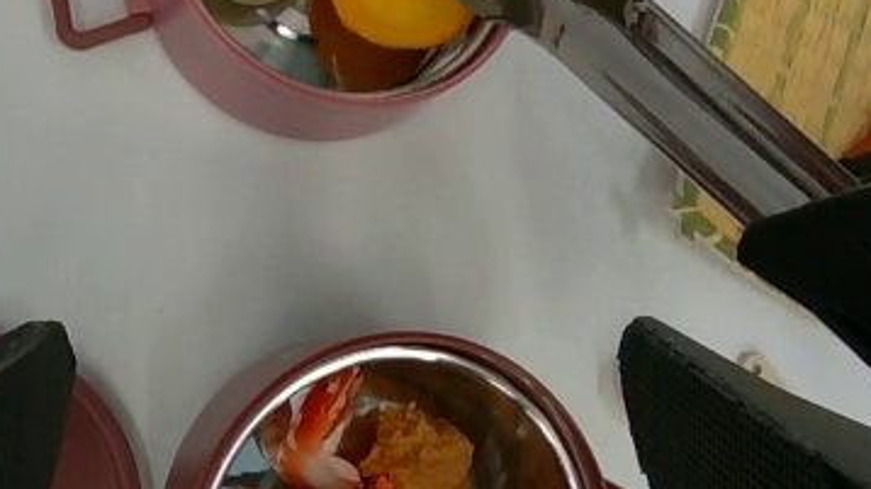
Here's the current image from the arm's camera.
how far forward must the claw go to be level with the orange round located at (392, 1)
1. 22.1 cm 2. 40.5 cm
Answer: 1
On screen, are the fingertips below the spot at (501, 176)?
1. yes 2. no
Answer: 1
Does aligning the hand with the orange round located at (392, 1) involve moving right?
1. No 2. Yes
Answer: 2
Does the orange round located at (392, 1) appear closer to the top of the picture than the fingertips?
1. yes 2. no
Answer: 1
